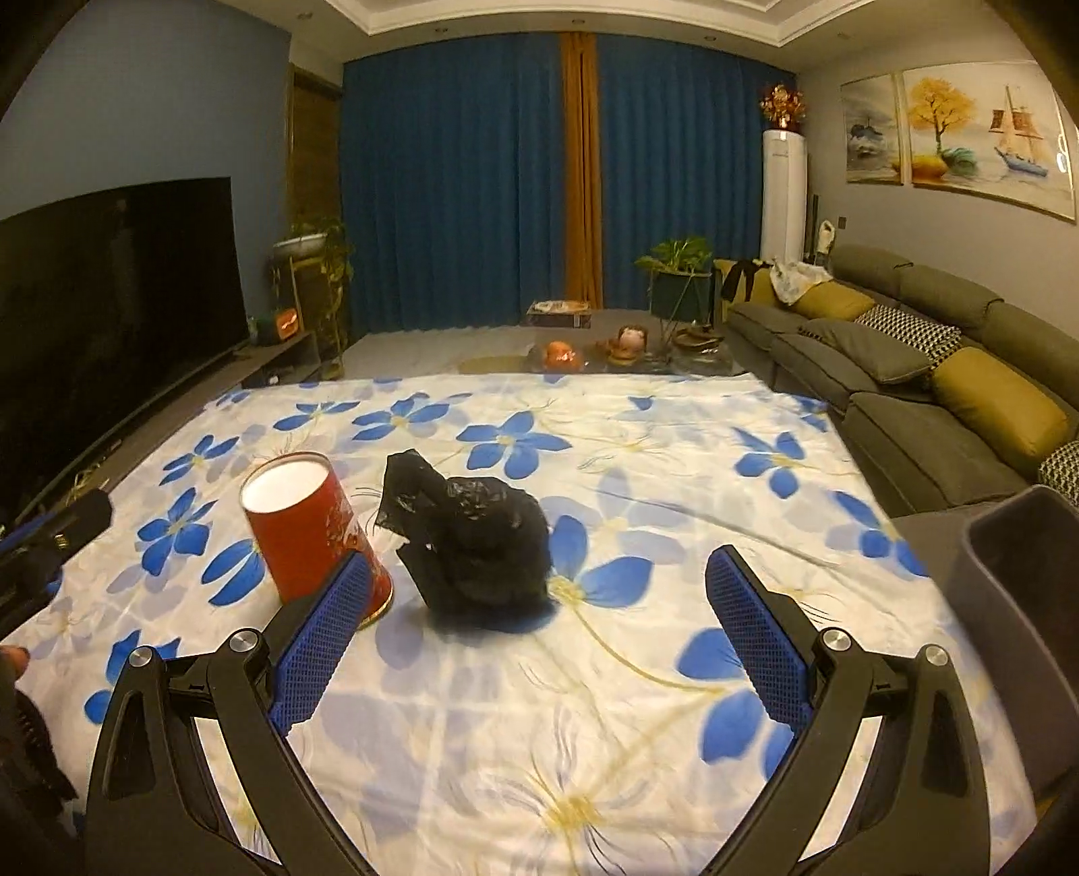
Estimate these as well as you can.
In the real world, how wide is the crumpled black plastic bag? I need it in millimetres. 78 millimeters.
Can you tell how far the red paper cup is from the camera? I need it in millimetres. 170 millimeters.
how far away is the crumpled black plastic bag from the camera in this shot
I need it in millimetres. 189 millimeters.
